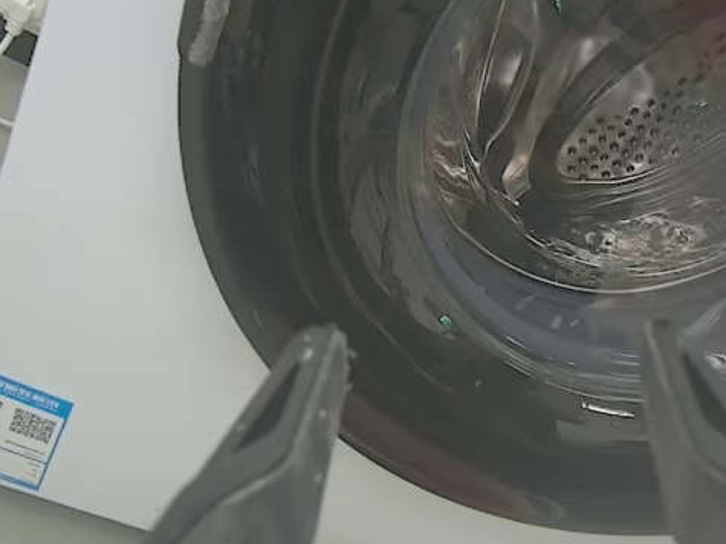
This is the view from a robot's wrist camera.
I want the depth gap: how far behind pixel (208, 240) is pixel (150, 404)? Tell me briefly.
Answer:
Roughly 5.2in farther from the camera.
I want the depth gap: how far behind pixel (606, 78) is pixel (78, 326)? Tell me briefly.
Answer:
Roughly 3.8in farther from the camera.
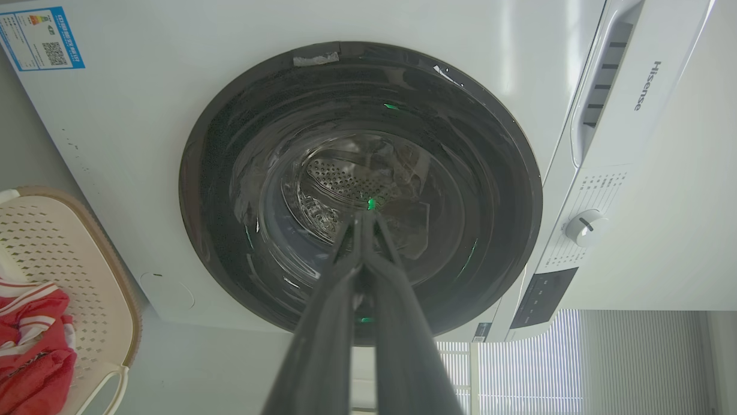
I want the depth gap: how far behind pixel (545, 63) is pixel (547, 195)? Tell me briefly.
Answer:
Roughly 4.5in farther from the camera.
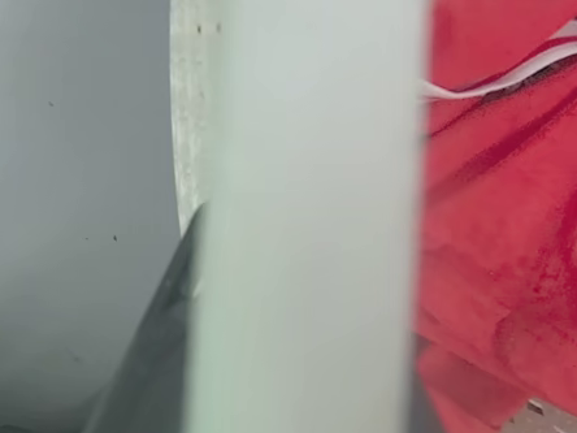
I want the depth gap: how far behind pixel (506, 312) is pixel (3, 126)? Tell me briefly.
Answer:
Roughly 2.6in farther from the camera.
